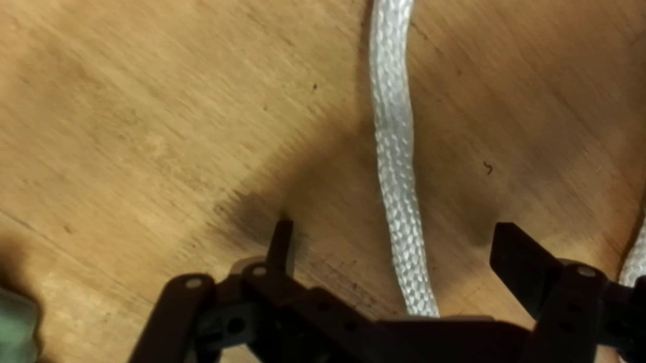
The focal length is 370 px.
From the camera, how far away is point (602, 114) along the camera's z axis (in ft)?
0.478

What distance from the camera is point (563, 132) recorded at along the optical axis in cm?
14.8

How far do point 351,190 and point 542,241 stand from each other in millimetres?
90

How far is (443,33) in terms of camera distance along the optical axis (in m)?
0.132

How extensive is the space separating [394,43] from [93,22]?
103 mm

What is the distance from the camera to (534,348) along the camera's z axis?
2.96 inches

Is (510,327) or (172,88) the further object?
(172,88)

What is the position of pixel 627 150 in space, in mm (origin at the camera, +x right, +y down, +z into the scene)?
(124, -14, 152)

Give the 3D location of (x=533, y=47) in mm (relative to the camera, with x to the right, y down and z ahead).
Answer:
(76, -50, 135)

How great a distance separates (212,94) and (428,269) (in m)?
0.119

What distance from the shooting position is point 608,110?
0.145 m

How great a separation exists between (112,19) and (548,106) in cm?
16.2

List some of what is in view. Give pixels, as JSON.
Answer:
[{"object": "rope", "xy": [397, 161]}]

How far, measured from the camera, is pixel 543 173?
154 millimetres

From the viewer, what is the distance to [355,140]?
0.476ft

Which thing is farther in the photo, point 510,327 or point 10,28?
point 10,28

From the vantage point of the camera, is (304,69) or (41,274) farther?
(41,274)

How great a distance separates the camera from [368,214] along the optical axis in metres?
0.157
